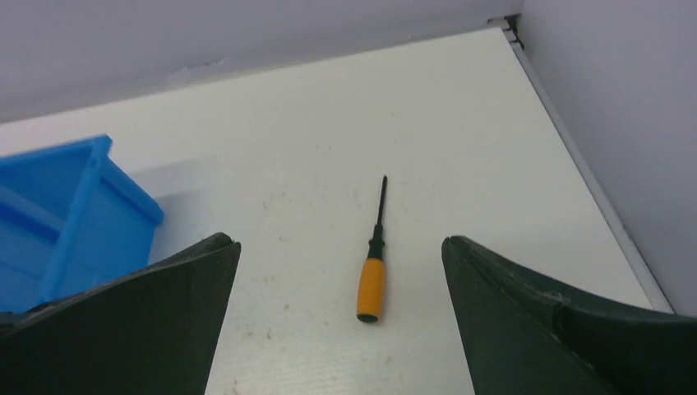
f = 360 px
Input: A vertical line starts at the photo's centre and slides sideways. To cross the blue bin @ (80, 218) before reaching a side edge, which way should it slide, left or right?
Output: Left.
Input: After a pan to centre the blue bin @ (80, 218) that goes twice as far as needed, on which side of centre does the blue bin @ (80, 218) end up, left or right?
Output: Right.
